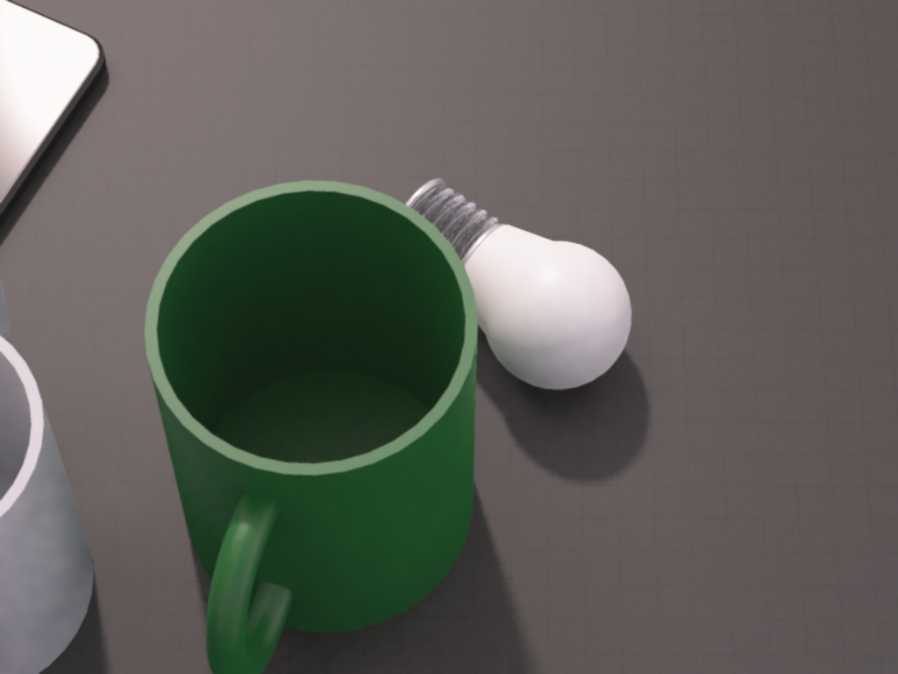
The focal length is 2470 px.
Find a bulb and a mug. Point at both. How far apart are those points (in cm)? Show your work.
Bulb: at (533, 293), depth ~ 69.4 cm
Mug: at (316, 377), depth ~ 72.3 cm
Gap across the image ~ 6.7 cm
Depth gap = 72.3 - 69.4 = 2.9 cm
Distance = sqrt(gap across the image**2 + depth gap**2) = sqrt(6.7**2 + 2.9**2) = 7.3 cm
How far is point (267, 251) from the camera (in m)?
0.66
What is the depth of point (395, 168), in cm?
76.1
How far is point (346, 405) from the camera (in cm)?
71.9
